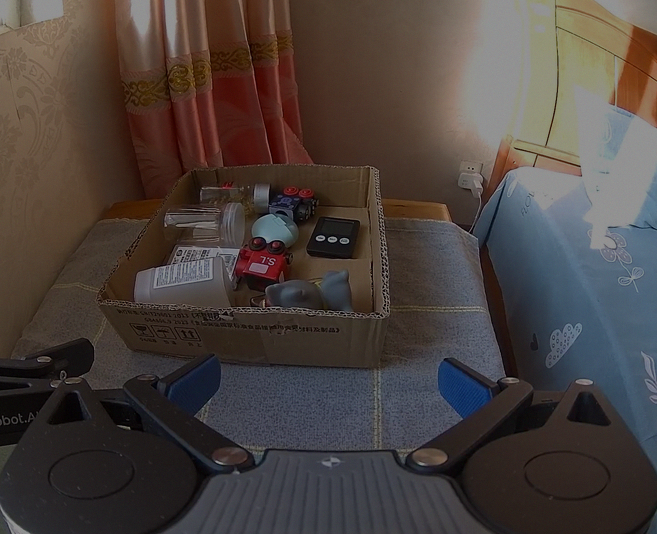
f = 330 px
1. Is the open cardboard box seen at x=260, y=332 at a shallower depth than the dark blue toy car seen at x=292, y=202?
yes
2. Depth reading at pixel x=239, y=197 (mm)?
422 mm
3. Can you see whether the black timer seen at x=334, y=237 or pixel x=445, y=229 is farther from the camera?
pixel x=445, y=229
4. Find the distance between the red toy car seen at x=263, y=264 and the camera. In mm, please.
330 mm
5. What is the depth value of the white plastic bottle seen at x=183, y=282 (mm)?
270 mm
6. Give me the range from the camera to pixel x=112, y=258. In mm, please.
391 mm
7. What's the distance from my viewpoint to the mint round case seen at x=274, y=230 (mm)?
382 mm
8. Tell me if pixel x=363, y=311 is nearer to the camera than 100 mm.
no
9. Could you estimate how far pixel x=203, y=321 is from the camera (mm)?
254 mm
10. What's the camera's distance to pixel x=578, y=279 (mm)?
557 mm
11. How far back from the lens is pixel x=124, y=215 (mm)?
481 mm
